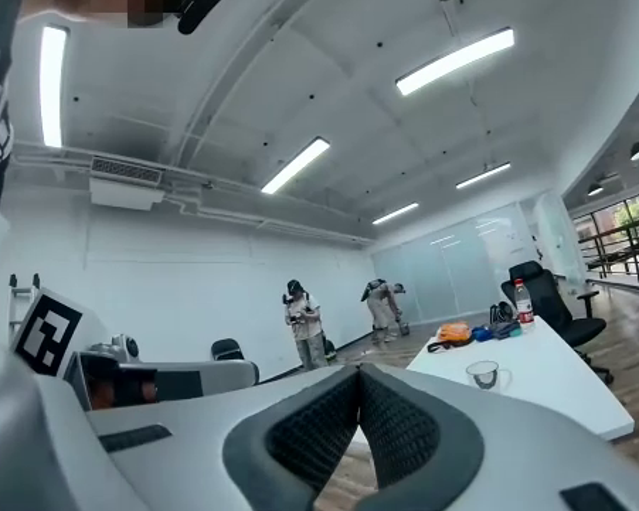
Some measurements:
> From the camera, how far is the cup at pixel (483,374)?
0.357 meters
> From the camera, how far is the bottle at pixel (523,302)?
0.651 meters
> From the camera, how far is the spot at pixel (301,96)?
2.660 meters
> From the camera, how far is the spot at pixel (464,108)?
2.919 meters
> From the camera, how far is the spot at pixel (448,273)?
5.060 meters
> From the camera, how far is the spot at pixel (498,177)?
4.239 meters
